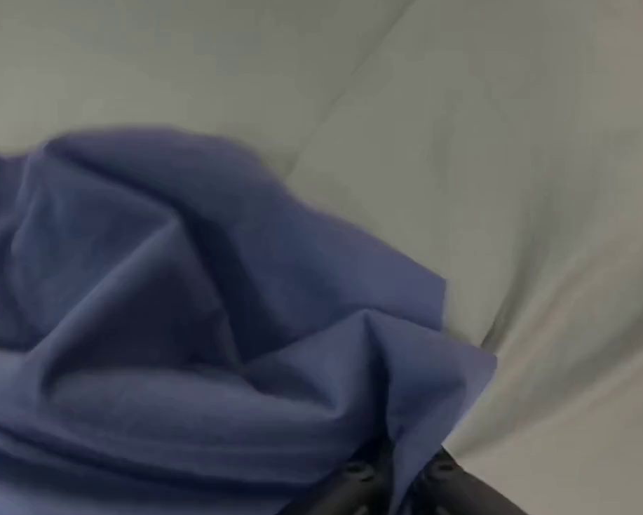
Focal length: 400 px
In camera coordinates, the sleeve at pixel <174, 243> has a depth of 4.4 inches.
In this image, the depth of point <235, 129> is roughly 5.0 inches.
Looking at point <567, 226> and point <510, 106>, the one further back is point <510, 106>.
